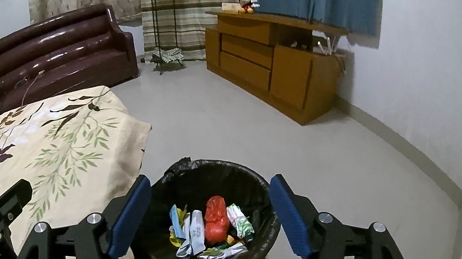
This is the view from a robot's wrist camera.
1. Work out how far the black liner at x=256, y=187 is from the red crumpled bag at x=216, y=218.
9.5 cm.
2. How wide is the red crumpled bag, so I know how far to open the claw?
4.6 cm.
